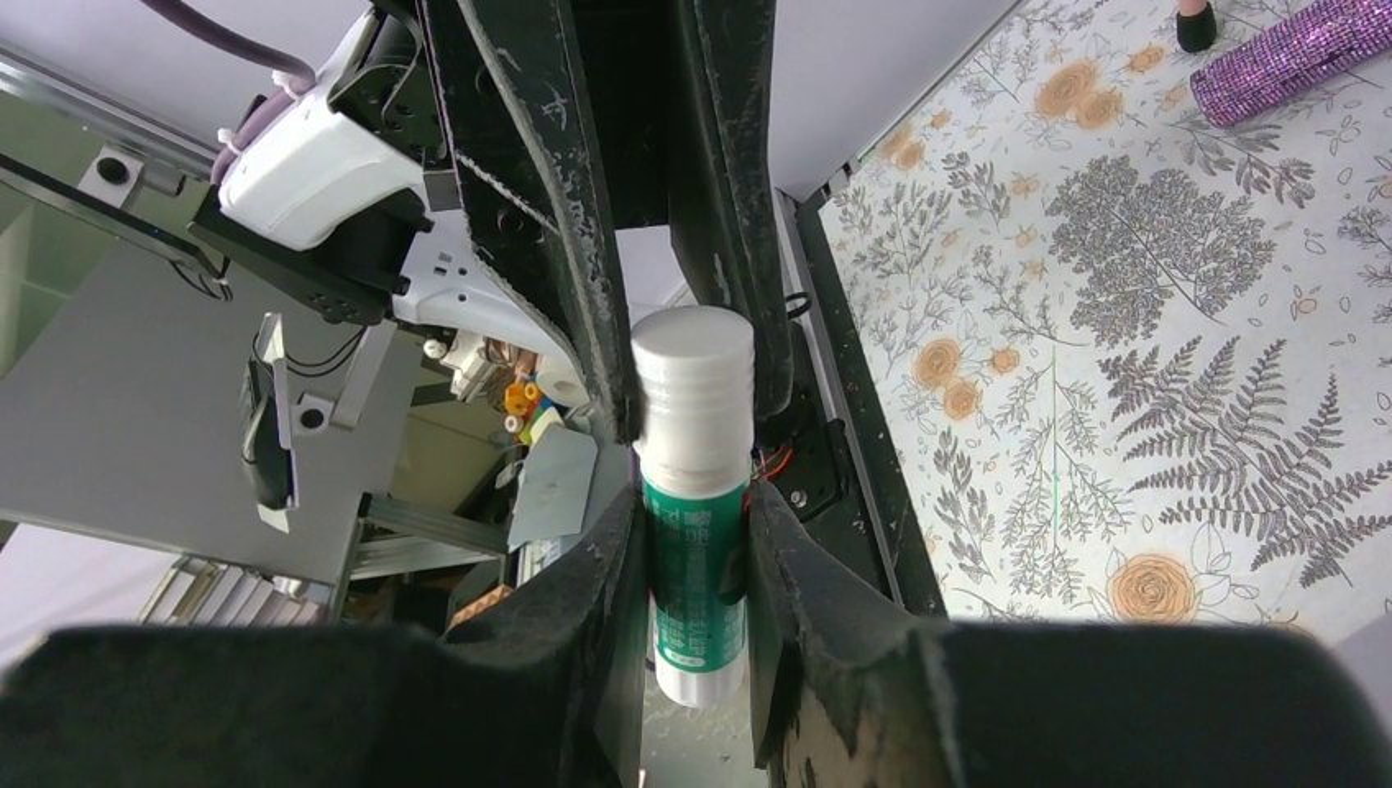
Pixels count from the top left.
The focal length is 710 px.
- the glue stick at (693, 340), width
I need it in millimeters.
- Around 17 millimeters, I'd say.
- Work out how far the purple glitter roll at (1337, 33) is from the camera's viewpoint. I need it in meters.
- It's 0.350 meters away.
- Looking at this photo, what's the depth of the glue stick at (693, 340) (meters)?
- 0.112 meters, roughly.
